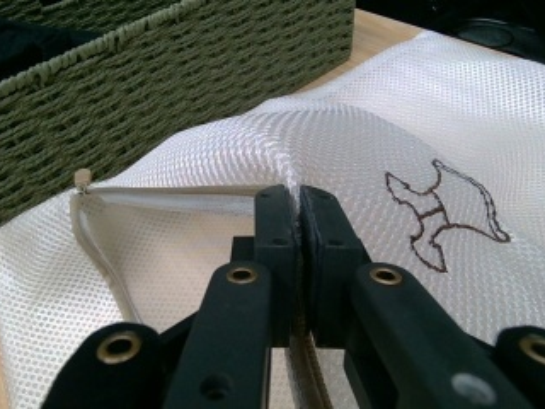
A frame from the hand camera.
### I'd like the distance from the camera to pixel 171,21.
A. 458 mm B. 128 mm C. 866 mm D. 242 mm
D

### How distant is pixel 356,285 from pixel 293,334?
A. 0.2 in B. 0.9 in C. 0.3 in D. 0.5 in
B

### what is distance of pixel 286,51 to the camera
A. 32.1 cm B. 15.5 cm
A

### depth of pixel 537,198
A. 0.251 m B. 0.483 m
A

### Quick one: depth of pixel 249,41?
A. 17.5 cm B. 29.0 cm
B

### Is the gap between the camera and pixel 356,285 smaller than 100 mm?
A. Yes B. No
A

